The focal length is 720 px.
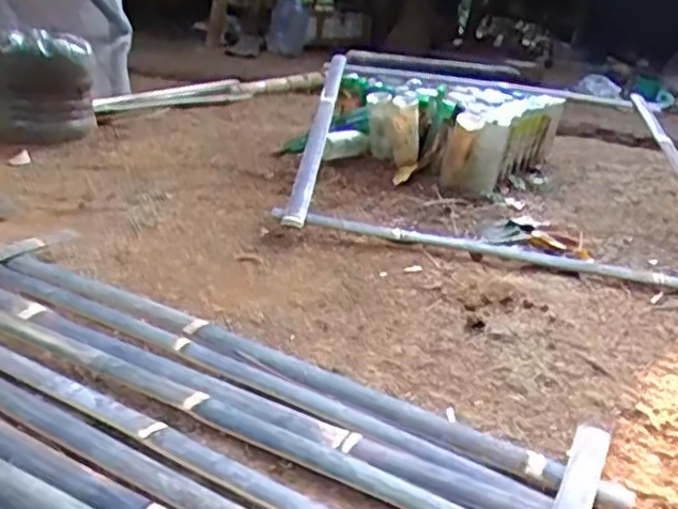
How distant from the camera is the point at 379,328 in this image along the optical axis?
1.011 m

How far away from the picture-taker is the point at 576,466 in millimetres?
713

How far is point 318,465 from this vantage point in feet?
2.272

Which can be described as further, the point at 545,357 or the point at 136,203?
the point at 136,203

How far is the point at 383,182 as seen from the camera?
1631mm

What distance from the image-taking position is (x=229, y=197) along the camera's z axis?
1.499 metres

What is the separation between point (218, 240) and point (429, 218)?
47.4 centimetres

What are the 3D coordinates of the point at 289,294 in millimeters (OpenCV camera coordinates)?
(-75, 61, 1085)

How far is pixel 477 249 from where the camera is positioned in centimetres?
133.9

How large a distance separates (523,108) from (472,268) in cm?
68.4

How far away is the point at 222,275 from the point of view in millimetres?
1115

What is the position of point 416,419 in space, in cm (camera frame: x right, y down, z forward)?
(8.4, 18.0, 77.9)

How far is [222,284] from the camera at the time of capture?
42.57 inches

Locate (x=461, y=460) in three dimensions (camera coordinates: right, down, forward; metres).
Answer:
(0.124, 0.208, 0.722)

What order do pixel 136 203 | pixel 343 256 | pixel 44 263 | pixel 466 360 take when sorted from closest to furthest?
pixel 466 360 < pixel 44 263 < pixel 343 256 < pixel 136 203

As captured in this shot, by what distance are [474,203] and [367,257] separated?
1.481 feet

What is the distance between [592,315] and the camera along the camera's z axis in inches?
44.30

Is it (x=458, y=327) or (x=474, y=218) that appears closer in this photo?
(x=458, y=327)

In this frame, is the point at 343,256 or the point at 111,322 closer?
the point at 111,322

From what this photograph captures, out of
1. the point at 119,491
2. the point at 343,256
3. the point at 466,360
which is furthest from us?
the point at 343,256

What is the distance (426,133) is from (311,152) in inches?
14.26

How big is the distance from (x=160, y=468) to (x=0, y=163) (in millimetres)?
1152

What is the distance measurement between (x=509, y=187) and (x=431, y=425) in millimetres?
1040
